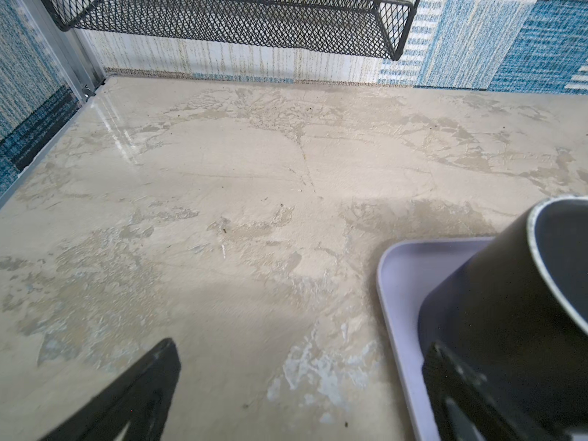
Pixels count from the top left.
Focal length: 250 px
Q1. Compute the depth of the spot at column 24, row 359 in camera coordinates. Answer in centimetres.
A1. 15.3 centimeters.

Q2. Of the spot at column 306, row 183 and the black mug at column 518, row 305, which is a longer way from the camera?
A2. The spot at column 306, row 183.

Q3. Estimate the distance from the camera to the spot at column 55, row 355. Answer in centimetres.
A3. 15.4 centimeters.

